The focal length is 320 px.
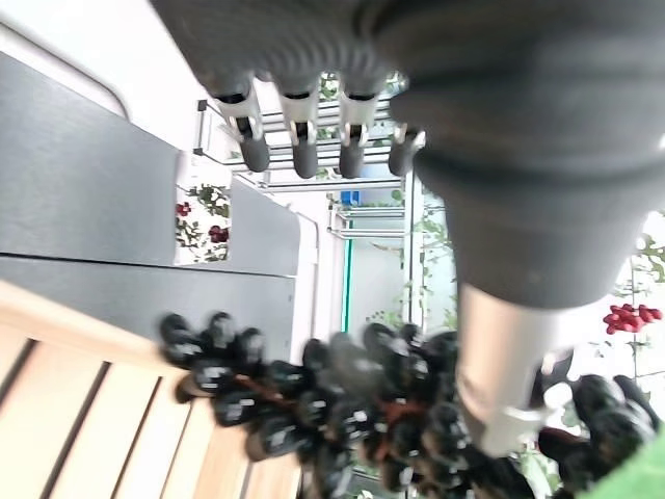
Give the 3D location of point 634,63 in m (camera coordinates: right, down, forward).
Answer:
(0.039, -0.026, 0.042)

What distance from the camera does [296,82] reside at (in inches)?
4.97

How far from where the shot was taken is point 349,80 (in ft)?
0.394

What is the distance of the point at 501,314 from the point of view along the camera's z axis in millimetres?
69

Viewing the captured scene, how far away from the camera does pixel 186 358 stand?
0.162 meters

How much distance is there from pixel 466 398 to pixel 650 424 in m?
0.095

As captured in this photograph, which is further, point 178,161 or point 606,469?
point 178,161

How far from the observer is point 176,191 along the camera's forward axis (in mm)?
407

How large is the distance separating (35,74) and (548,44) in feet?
1.206

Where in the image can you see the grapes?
[343, 401]

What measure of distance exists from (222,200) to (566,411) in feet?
1.570

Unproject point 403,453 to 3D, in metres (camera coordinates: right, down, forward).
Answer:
(0.029, 0.084, 0.145)

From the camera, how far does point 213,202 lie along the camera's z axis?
0.473 meters

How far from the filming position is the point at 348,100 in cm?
14.1

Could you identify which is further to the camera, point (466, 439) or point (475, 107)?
point (466, 439)

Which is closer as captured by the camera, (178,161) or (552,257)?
(552,257)

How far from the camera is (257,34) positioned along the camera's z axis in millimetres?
69

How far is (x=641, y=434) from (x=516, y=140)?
0.134m
